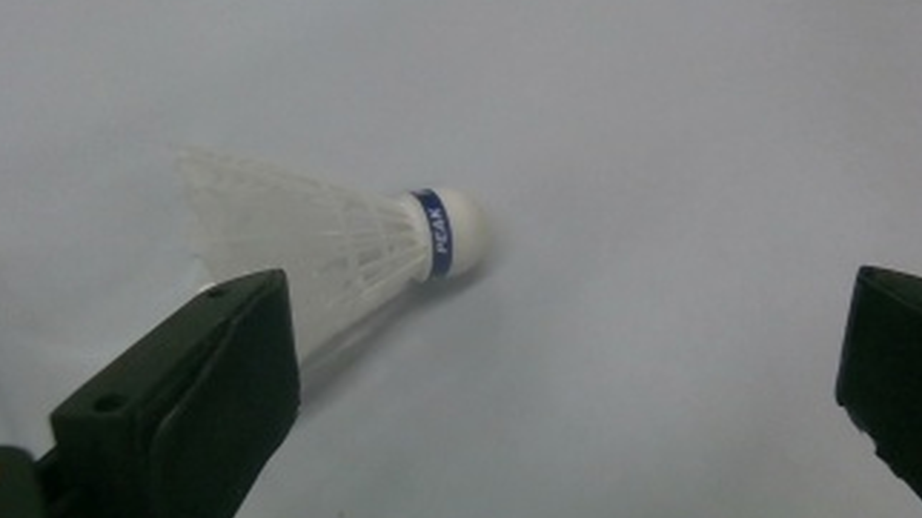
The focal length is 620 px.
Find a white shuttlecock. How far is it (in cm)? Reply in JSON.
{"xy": [359, 244], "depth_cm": 15.5}
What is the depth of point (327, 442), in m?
0.164
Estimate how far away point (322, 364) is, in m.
0.171
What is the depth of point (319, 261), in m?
0.148
